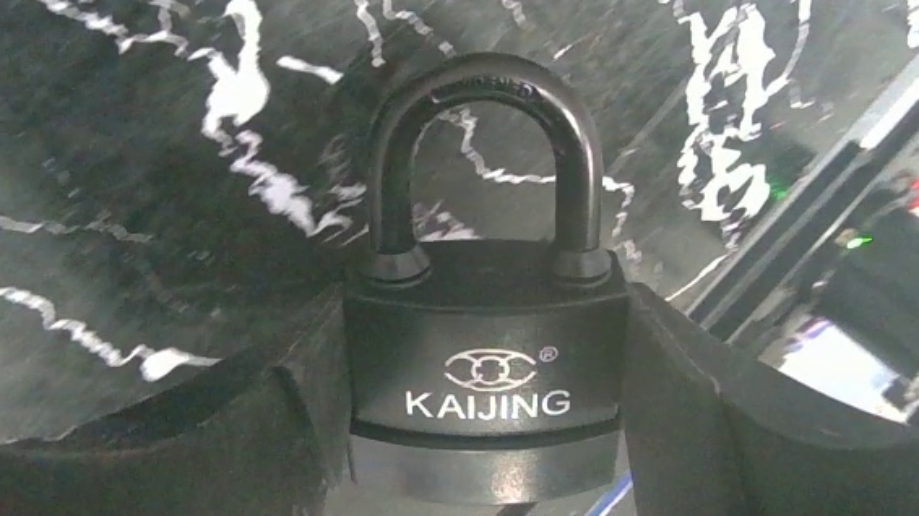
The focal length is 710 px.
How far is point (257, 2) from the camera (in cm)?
10.4
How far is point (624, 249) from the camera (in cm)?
21.4
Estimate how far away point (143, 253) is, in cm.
11.6
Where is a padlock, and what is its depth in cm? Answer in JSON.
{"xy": [486, 318], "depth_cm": 12.3}
